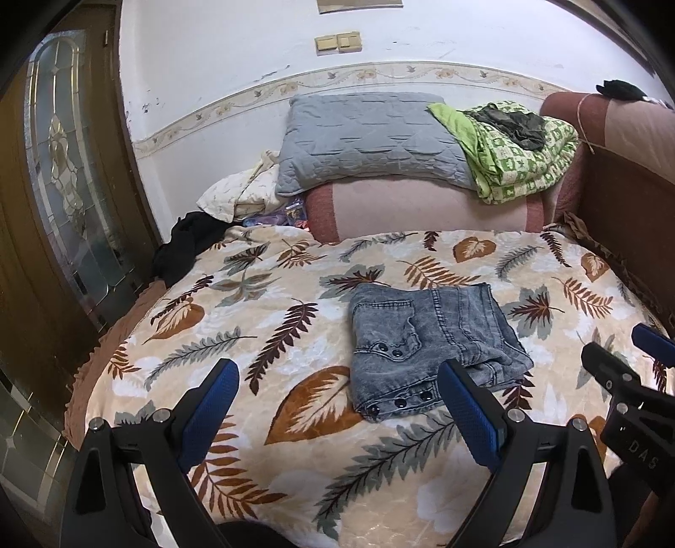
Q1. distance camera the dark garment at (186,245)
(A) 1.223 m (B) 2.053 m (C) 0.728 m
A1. (C)

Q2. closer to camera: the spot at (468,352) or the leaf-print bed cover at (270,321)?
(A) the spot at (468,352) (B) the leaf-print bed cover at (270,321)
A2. (A)

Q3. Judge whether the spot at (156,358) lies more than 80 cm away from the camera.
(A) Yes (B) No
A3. (B)

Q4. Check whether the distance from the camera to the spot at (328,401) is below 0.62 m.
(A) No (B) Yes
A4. (B)

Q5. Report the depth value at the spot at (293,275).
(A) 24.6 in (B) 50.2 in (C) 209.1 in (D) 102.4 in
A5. (A)

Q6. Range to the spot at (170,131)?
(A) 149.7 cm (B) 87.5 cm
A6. (B)

